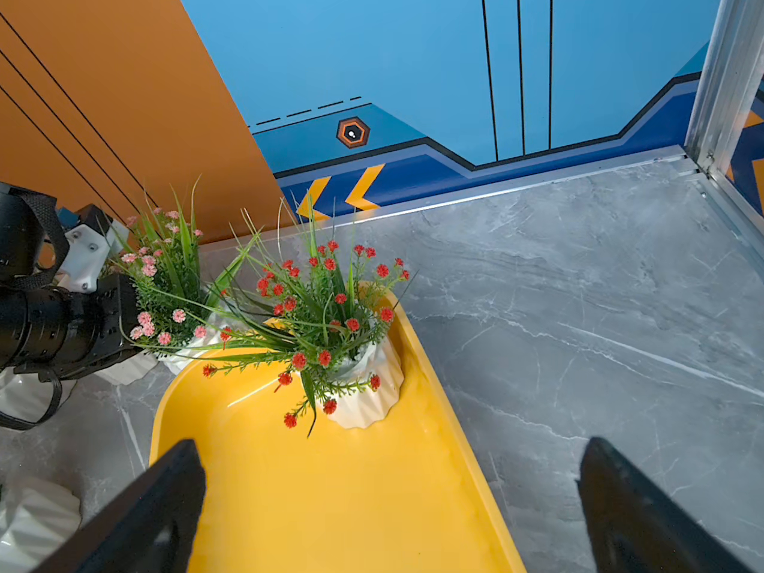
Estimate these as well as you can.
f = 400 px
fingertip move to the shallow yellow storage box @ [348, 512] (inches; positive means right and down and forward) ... [-1, 11, 6]
